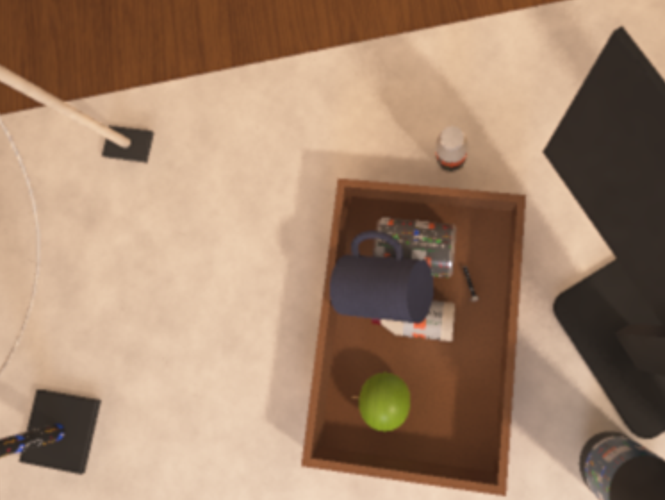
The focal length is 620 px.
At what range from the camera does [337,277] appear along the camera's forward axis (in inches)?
32.05

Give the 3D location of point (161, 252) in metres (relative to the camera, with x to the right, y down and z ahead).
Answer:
(-0.261, 0.002, 0.980)

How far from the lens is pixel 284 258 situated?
37.22 inches

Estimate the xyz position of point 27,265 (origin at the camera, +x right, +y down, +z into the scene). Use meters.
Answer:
(-0.473, 0.021, 1.016)

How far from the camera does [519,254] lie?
812 millimetres

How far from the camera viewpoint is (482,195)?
2.720 feet

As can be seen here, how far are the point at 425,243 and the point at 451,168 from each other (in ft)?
0.43

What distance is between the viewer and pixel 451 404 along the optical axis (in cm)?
87.8

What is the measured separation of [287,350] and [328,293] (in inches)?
5.14

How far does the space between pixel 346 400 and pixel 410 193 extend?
30.6 cm

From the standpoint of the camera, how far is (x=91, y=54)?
1.83 meters

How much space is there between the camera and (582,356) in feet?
2.78

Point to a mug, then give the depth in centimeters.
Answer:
[382, 284], 77.7 centimeters

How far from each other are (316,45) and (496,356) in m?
1.14

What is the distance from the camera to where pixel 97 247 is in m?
1.00

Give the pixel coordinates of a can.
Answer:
(419, 243)
